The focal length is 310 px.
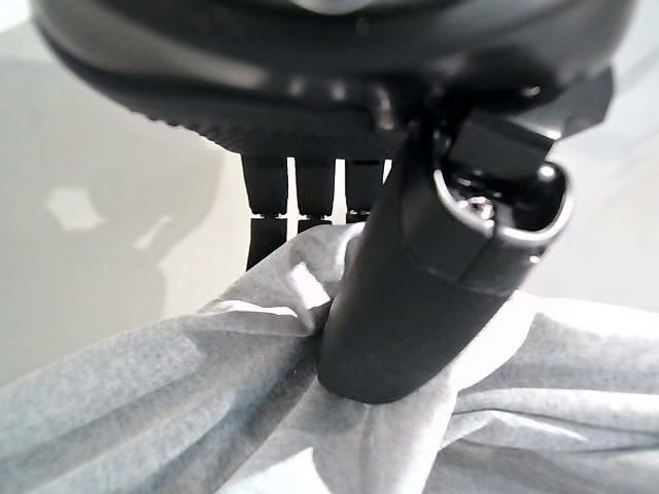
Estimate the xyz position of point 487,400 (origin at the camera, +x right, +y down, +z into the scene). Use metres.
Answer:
(0.039, 0.039, 0.085)

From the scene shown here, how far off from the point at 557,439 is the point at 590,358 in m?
0.023

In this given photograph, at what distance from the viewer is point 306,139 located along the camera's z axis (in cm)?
7.4

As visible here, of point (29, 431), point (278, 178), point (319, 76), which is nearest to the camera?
point (319, 76)

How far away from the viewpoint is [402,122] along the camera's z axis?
0.059 metres

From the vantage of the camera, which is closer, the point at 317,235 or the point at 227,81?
the point at 227,81

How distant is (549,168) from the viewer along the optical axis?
54mm

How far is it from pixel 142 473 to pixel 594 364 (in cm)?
11.5

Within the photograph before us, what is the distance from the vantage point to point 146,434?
0.072m

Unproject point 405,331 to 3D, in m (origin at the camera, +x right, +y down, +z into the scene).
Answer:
(0.013, 0.016, 0.067)

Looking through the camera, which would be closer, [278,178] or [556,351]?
[556,351]

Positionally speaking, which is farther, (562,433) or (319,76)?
(562,433)

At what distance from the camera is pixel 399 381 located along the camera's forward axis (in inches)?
2.94

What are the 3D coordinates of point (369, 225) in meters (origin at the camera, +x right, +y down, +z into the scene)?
(0.005, -0.007, 0.066)

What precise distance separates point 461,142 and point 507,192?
0.013 m

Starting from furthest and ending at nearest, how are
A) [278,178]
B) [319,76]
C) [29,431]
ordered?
[278,178]
[29,431]
[319,76]

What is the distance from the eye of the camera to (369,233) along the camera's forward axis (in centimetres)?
6.5

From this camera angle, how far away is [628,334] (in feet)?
0.270

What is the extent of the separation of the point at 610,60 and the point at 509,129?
20mm

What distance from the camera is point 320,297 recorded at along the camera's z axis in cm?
8.2

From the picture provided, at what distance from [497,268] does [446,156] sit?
0.021 metres

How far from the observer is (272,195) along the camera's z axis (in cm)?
12.2

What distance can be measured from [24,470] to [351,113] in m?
0.110
